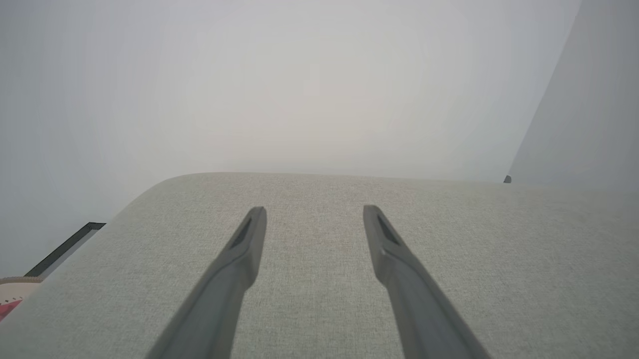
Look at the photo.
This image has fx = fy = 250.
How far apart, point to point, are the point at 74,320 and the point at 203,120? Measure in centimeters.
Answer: Around 51.6 centimeters, point to point.
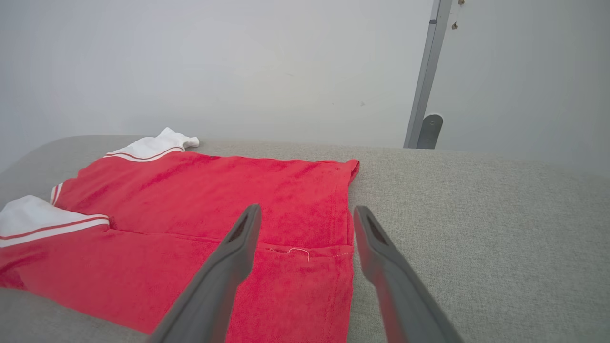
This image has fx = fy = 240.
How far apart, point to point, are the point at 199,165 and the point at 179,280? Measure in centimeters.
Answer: Around 17.3 centimeters, point to point.
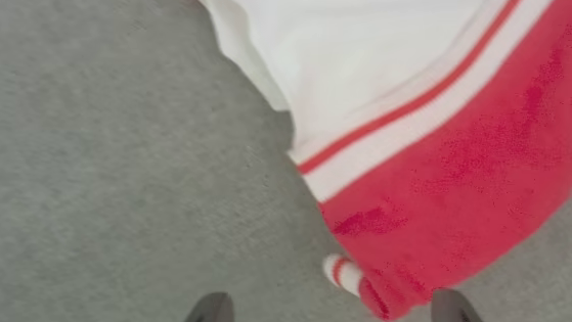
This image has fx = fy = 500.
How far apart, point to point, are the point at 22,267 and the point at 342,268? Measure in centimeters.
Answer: Around 11.2 centimeters, point to point.
